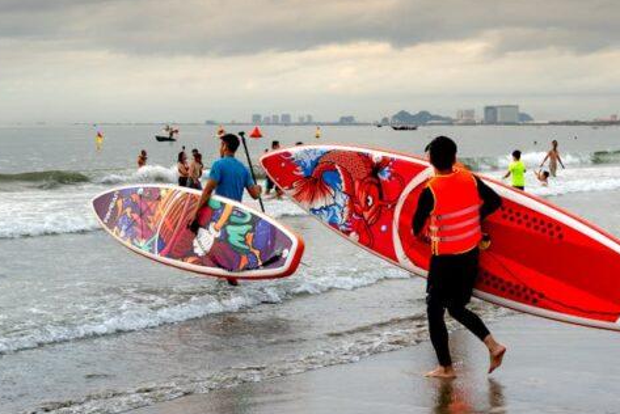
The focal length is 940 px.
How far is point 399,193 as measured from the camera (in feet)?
31.1

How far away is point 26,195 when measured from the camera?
1211 inches

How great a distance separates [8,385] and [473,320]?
335cm

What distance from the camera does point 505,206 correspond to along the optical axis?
8161 mm

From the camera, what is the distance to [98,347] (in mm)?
8278

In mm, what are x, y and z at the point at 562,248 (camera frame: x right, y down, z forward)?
(2151, 353, 7915)

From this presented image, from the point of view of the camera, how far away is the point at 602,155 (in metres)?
67.6

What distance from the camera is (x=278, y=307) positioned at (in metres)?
10.2

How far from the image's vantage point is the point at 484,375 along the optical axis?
6799mm

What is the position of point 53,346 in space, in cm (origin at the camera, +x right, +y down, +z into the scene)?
(-219, 119, 834)

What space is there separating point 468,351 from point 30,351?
3.65 metres

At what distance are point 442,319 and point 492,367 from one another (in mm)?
488

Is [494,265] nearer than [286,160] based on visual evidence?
Yes

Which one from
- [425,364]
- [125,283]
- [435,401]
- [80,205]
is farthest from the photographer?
[80,205]

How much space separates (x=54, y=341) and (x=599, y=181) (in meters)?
30.3

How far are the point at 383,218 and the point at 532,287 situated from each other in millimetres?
2071

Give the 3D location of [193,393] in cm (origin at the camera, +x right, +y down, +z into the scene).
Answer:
(-79, 127, 656)

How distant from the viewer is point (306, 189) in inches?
412

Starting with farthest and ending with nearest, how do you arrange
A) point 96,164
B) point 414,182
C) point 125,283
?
point 96,164 > point 125,283 > point 414,182

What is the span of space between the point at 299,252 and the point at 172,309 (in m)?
1.54

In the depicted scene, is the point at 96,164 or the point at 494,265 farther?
the point at 96,164

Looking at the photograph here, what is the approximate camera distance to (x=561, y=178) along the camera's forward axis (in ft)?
121

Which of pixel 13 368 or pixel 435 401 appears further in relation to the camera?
pixel 13 368
